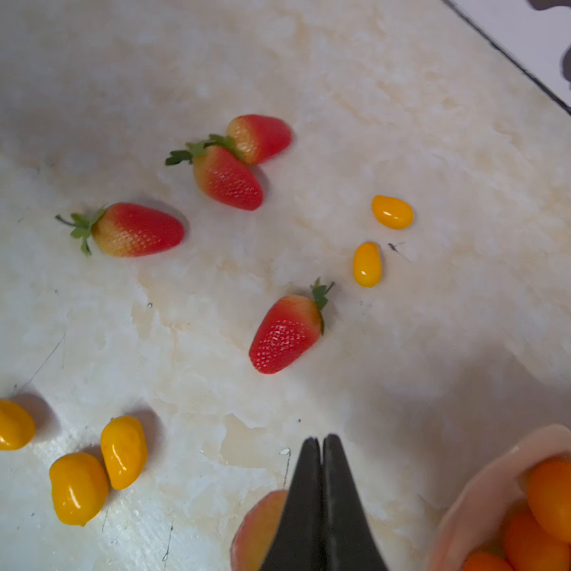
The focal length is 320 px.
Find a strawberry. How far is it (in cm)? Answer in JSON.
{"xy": [291, 328], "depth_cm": 22.8}
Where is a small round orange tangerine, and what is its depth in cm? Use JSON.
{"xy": [564, 494], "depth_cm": 19.9}
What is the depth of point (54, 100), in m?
0.28
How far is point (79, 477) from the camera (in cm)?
19.2
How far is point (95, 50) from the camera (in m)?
0.30
